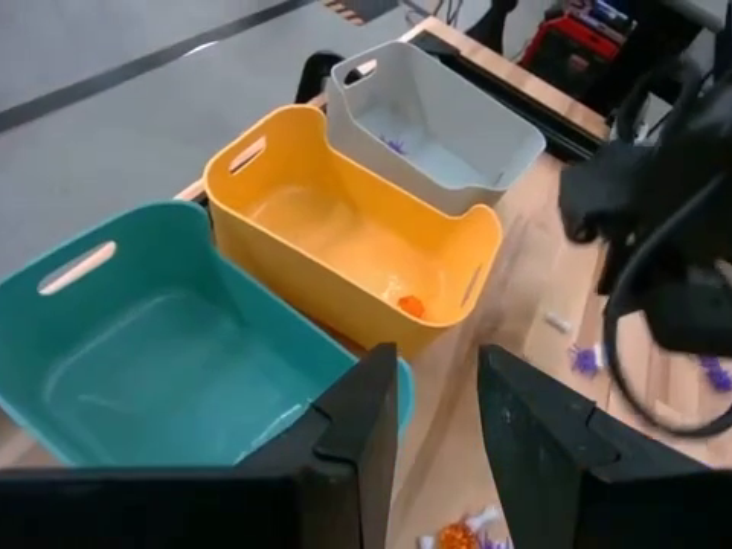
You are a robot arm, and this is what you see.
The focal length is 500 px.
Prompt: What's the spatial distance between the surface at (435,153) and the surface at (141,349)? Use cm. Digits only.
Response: 36.4

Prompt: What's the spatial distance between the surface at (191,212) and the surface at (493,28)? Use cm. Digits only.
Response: 263.5

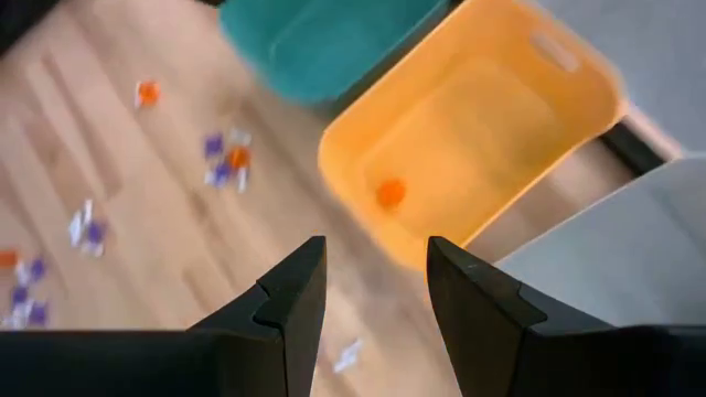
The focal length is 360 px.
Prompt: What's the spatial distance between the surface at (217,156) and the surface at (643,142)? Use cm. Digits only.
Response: 40.2

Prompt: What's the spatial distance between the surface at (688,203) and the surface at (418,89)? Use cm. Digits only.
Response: 22.6

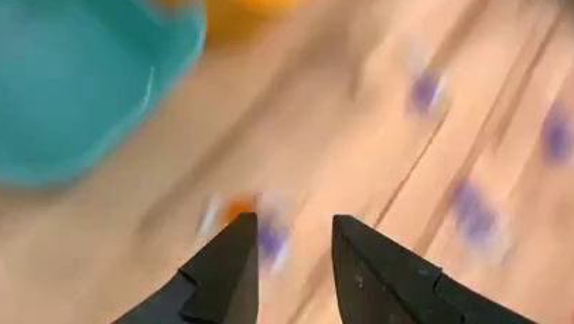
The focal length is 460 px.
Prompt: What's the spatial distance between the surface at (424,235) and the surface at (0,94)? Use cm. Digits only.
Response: 31.6

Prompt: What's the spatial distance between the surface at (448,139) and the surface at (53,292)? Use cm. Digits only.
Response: 33.1

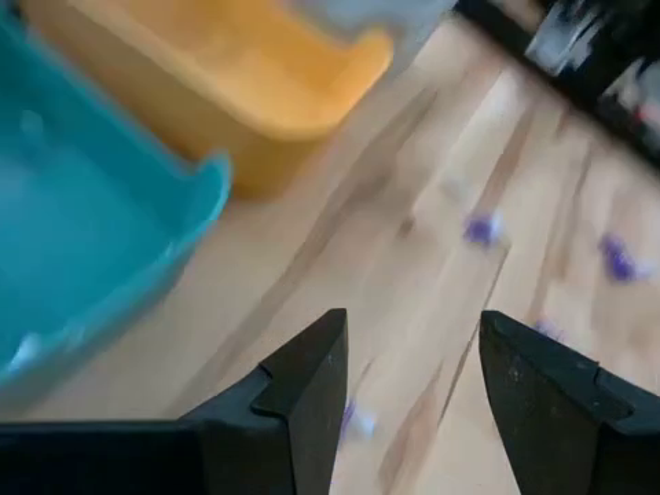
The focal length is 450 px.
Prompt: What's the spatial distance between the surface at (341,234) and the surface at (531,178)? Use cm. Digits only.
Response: 22.7

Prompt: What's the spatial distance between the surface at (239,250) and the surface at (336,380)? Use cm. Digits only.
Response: 20.1

